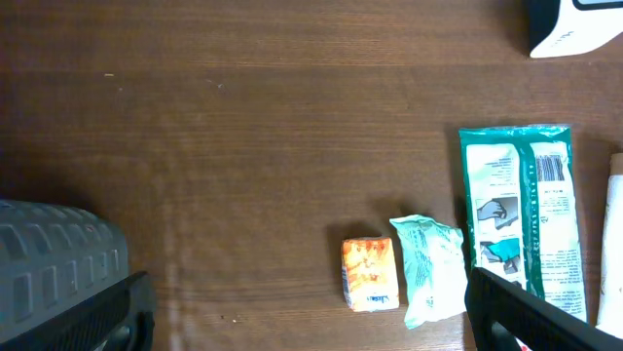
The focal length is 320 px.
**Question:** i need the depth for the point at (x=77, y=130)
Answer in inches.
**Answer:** The depth is 14.0in.

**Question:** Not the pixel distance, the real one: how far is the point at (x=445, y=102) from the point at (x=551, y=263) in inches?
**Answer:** 8.7in or so.

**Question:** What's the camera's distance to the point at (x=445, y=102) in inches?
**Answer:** About 15.0in.

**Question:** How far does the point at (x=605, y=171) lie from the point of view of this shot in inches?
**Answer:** Maybe 15.2in.

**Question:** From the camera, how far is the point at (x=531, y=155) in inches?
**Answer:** It's 14.3in away.

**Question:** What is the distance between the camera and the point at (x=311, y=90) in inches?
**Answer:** Around 14.7in.

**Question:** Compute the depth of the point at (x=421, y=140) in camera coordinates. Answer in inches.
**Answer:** It's roughly 14.8in from the lens.

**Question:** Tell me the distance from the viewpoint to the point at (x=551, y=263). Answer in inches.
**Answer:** Its depth is about 14.1in.

